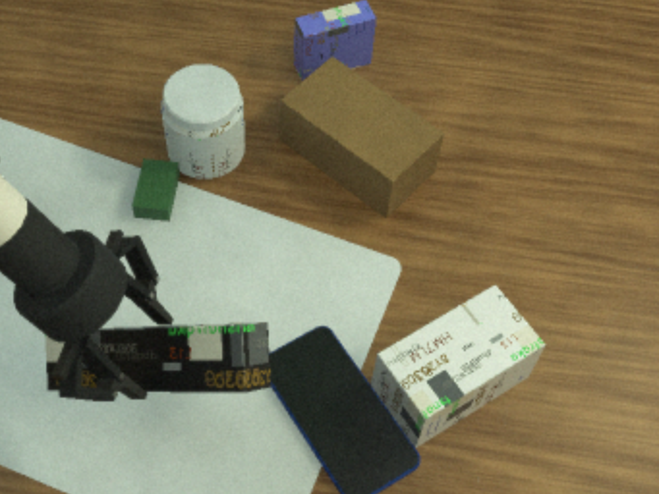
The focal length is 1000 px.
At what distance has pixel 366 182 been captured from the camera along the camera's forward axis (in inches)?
38.88

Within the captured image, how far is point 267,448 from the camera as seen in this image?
87.9 centimetres

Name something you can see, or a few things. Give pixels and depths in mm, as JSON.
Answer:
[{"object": "box", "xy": [360, 136], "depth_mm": 978}]

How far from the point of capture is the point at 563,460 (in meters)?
0.89

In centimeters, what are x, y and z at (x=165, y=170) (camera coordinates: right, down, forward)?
(-16.6, -7.7, 100.1)

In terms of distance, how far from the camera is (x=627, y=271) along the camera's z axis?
99.1cm

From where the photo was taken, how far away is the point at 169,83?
96.5cm

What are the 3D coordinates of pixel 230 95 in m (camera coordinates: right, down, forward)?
(-0.096, -0.147, 0.961)

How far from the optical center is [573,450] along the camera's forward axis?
2.930 feet

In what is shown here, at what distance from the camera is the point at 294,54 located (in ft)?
3.58

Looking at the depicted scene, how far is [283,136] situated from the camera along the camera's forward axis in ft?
3.42
